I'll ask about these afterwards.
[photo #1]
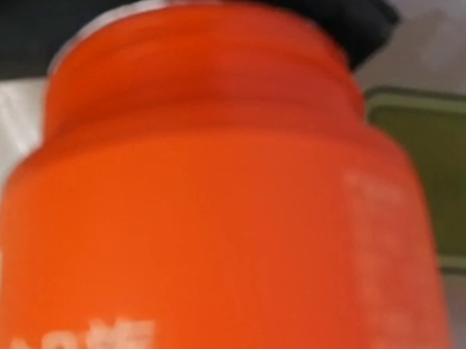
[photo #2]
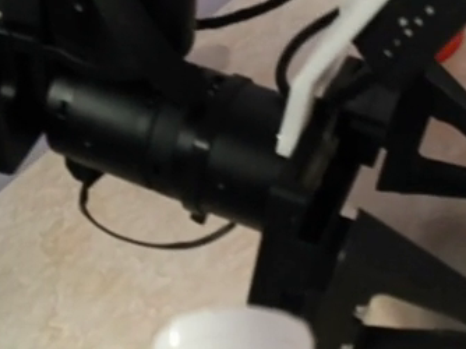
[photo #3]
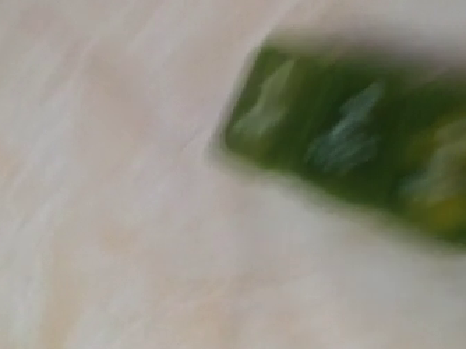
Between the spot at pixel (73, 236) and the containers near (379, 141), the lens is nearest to the containers near (379, 141).
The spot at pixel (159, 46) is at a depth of 10.9 in.
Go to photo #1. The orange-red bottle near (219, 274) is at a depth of 2.2 in.
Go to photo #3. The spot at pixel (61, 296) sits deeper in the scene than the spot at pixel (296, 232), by 2.2 in.
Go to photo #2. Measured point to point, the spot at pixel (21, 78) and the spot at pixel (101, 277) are 9.6 in apart.
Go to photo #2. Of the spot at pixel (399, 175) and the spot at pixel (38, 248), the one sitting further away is the spot at pixel (38, 248).
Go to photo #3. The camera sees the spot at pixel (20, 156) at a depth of 12.3 in.
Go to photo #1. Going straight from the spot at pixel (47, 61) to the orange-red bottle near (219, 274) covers 2.2 in.
